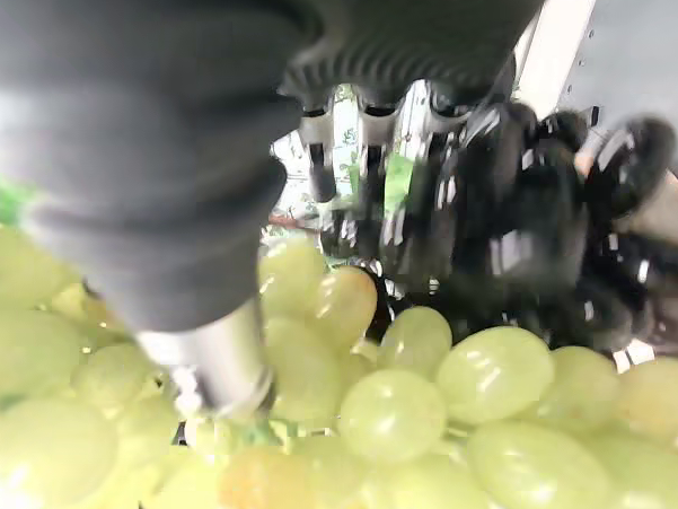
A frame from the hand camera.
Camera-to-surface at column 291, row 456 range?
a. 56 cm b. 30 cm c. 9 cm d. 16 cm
c
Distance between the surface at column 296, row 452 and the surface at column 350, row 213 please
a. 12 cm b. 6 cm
a
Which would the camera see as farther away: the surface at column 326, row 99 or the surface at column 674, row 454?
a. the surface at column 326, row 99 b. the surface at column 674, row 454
a
